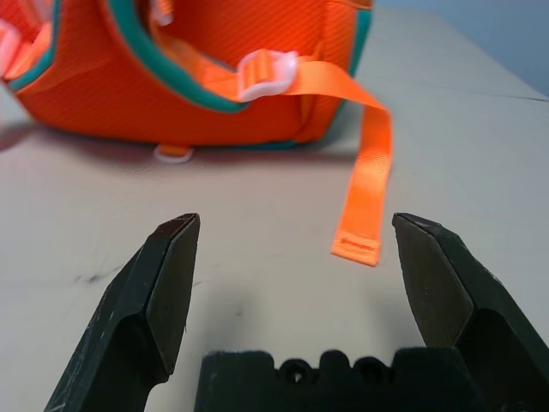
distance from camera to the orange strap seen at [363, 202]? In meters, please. 0.233
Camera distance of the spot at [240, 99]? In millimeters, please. 213
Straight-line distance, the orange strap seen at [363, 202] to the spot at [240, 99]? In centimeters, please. 10.7
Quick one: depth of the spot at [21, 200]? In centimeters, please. 19.9
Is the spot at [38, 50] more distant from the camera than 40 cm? nope
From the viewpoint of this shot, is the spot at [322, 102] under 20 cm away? nope
